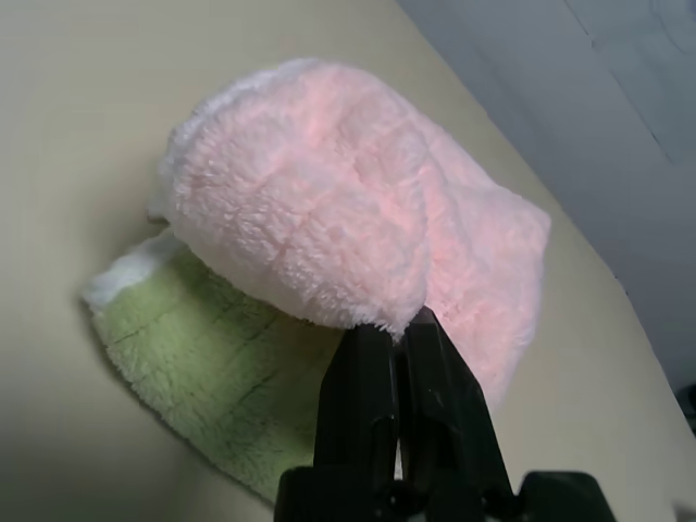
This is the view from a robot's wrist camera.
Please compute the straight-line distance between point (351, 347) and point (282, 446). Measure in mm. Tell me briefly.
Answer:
Roughly 78 mm.
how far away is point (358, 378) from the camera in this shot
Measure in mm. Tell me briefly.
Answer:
Roughly 83 mm.
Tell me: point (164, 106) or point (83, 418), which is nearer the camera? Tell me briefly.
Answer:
Point (83, 418).
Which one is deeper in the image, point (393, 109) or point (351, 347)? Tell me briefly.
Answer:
Point (393, 109) sits farther back.
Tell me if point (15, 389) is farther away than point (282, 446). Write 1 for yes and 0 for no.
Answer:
0
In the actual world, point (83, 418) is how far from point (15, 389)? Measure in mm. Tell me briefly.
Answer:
Best guess: 20 mm.
